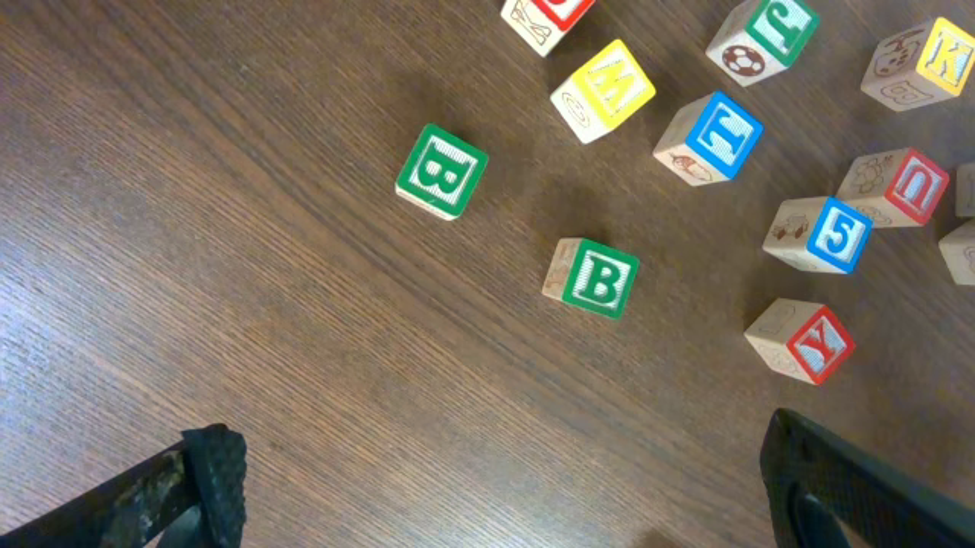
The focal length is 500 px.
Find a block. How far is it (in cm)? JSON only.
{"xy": [607, 90], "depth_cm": 21.6}
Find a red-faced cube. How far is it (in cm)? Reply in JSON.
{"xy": [797, 335], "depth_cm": 24.1}
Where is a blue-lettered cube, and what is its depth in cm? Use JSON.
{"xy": [712, 136], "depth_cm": 22.5}
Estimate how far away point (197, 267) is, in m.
0.218
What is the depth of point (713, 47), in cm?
24.8
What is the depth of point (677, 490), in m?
0.268
